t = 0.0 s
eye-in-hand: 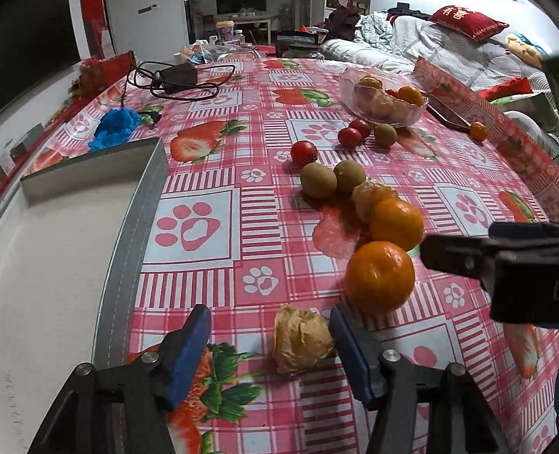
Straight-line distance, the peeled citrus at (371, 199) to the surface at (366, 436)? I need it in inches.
5.4
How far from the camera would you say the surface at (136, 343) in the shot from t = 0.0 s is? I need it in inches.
4.1
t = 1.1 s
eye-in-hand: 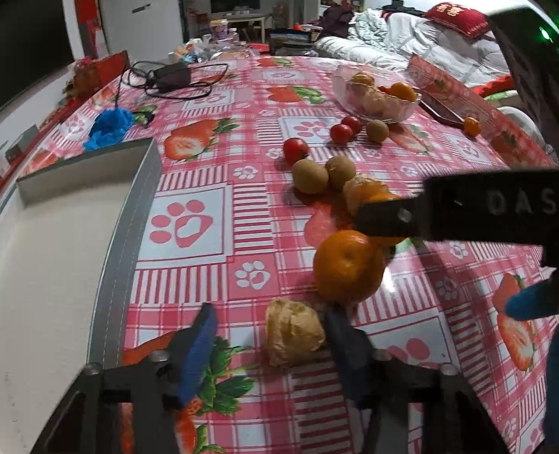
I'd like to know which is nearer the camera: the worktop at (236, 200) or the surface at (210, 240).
surface at (210, 240)
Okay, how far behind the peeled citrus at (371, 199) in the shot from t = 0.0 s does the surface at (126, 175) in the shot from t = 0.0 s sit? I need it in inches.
1.6
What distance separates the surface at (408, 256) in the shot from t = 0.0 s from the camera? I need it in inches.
4.4
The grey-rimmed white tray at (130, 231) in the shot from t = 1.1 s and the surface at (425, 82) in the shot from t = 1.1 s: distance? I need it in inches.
27.3
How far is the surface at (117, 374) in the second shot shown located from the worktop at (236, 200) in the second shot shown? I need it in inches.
5.4
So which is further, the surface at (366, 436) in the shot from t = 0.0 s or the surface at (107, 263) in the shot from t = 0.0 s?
surface at (107, 263) in the shot from t = 0.0 s
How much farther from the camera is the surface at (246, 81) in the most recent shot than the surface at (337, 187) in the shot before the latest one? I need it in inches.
7.6
